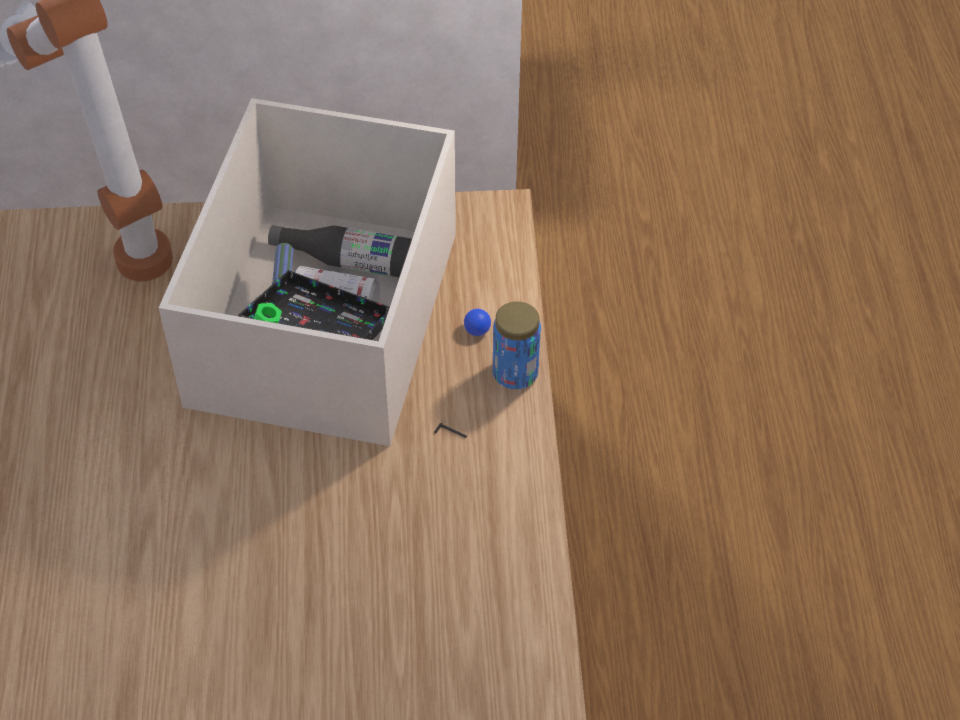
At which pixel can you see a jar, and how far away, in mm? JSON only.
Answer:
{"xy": [516, 345], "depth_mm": 2202}

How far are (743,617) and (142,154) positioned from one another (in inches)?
55.21

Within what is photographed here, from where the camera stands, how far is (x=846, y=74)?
13.041 ft

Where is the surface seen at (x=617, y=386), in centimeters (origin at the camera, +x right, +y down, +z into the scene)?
(28.8, 5.5, 339.0)

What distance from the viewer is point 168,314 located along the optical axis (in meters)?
2.099

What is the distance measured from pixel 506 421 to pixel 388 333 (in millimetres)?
269

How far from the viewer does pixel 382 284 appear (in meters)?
2.402

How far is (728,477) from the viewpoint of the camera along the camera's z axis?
3.252 meters

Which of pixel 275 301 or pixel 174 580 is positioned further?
pixel 275 301

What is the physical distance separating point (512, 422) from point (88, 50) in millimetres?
757

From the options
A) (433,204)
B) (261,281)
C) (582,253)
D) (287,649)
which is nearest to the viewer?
(287,649)

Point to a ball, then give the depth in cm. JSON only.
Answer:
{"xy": [477, 322], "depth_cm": 231.7}

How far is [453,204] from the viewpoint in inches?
94.34

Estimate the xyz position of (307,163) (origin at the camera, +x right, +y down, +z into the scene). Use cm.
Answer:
(-25.6, -29.1, 240.0)

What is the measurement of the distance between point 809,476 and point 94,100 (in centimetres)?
170.2

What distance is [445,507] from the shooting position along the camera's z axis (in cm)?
216.8

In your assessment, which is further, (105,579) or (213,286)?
(213,286)

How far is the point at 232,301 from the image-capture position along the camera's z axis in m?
2.380

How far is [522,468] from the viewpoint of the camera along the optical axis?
2.207 m
